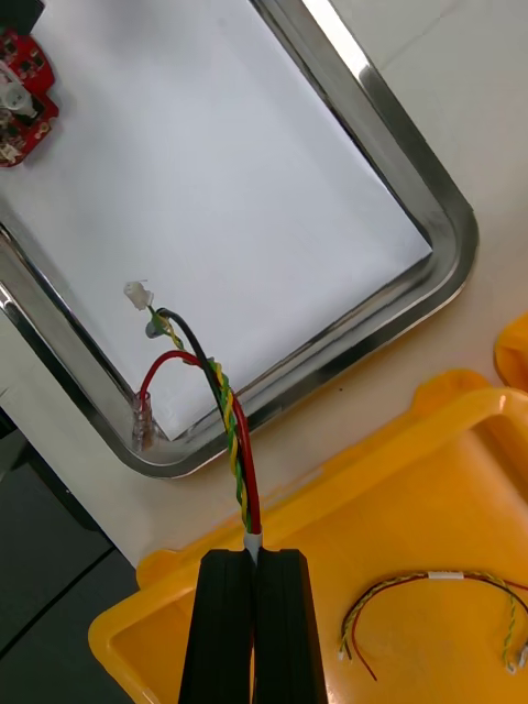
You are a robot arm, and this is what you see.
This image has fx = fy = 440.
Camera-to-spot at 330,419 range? It's roughly 29.4 cm from the lens.
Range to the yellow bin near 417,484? Estimated at 29.1 cm.
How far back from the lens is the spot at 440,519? Close to 29.4 cm.
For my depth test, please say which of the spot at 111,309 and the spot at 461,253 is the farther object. Looks like the spot at 111,309.
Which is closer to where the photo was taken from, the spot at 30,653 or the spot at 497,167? The spot at 497,167, it seems.
